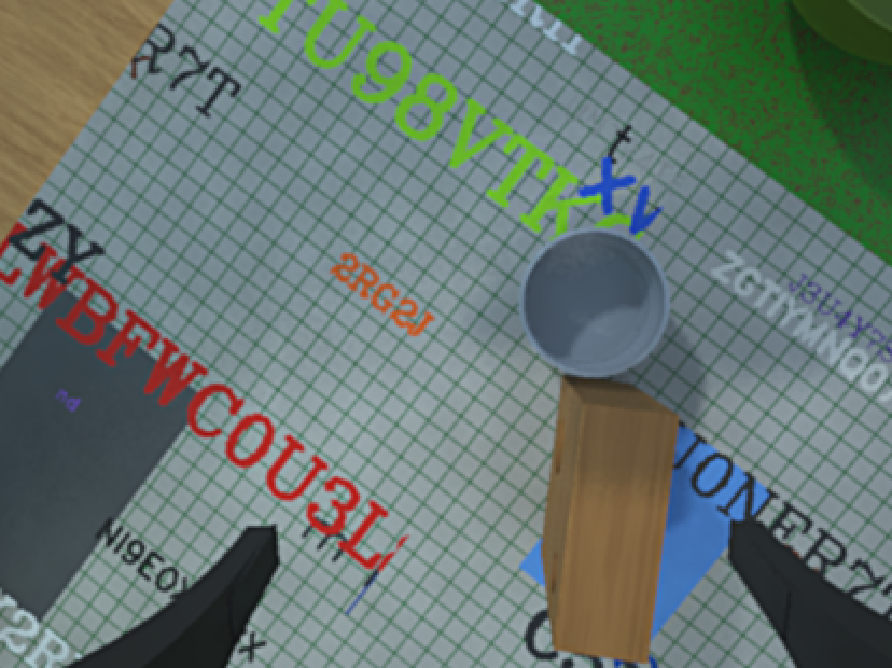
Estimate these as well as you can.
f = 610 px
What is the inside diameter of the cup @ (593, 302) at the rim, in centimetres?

5.1cm

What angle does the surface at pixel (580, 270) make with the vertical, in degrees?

90 deg

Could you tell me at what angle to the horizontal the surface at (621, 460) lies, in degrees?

0 deg

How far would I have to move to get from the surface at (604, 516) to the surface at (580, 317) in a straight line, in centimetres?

8.9cm

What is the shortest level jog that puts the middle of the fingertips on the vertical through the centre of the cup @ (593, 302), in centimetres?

6.3cm

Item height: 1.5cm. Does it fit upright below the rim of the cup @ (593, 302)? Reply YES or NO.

YES

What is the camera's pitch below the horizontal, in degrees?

83 deg

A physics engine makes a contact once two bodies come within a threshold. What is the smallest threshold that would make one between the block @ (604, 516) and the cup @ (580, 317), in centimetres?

0.4cm

